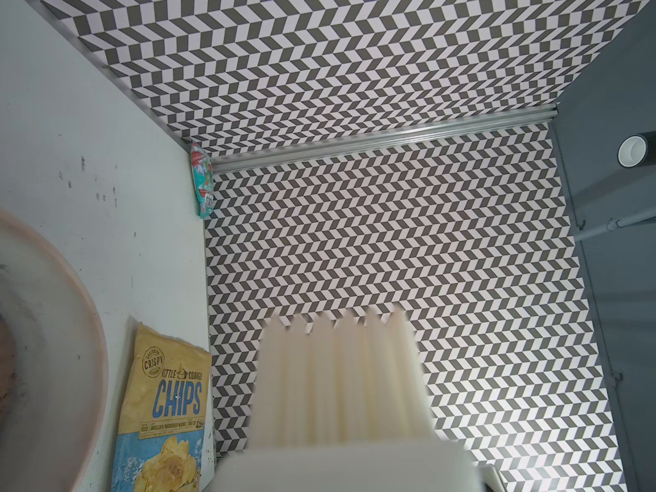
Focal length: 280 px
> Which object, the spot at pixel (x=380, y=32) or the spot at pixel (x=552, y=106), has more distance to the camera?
The spot at pixel (x=552, y=106).
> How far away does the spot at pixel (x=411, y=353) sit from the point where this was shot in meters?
0.081 m.
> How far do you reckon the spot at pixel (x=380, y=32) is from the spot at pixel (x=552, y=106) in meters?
0.581 m.
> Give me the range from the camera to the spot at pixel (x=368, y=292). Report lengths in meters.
0.732 m.
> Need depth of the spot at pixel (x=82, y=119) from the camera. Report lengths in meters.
0.429 m.
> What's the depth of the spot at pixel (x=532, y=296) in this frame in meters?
0.713 m.
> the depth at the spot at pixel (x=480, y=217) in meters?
0.750 m.
